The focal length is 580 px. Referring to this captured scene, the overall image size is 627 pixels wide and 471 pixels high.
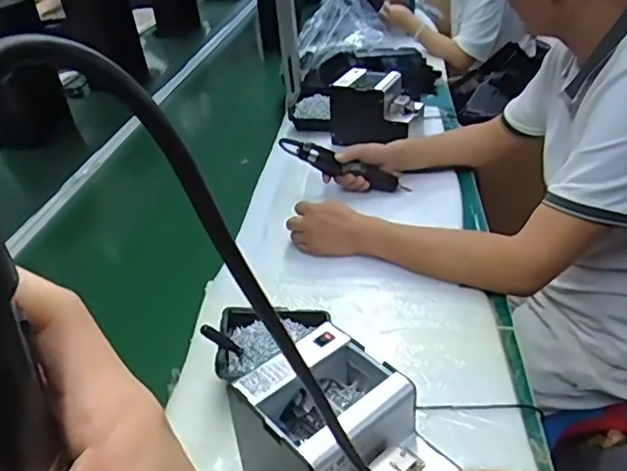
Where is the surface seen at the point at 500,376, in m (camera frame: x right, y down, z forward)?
(0.230, 0.174, 0.709)

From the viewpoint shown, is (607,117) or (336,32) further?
(336,32)

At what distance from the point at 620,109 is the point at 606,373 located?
0.476 m

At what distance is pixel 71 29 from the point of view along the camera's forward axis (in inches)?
78.95

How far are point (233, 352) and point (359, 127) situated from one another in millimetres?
797

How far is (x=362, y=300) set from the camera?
848 mm

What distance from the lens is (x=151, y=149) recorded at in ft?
7.341

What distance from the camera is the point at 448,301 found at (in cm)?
82.6

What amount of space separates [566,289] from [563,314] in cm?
4.4

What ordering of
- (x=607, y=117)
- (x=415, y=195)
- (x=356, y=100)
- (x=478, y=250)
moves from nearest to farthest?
(x=607, y=117) → (x=478, y=250) → (x=415, y=195) → (x=356, y=100)

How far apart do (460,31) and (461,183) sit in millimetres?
1114

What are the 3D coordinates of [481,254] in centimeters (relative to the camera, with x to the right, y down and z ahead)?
(25.8, 2.9, 88.3)

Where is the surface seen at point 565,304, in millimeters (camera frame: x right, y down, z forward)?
(441, 122, 1010)

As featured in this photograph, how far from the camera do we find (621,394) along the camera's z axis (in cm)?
97.9

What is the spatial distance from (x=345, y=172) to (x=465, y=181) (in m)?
0.248

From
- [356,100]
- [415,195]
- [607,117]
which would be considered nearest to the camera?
[607,117]

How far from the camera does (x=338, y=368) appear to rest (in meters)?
0.585

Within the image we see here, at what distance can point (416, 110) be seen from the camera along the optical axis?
1345 millimetres

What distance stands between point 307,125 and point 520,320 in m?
0.699

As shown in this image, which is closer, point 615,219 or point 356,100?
point 615,219

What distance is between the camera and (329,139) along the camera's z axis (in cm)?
137.6

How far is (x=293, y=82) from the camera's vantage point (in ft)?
5.387

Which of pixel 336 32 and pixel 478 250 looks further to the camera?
pixel 336 32
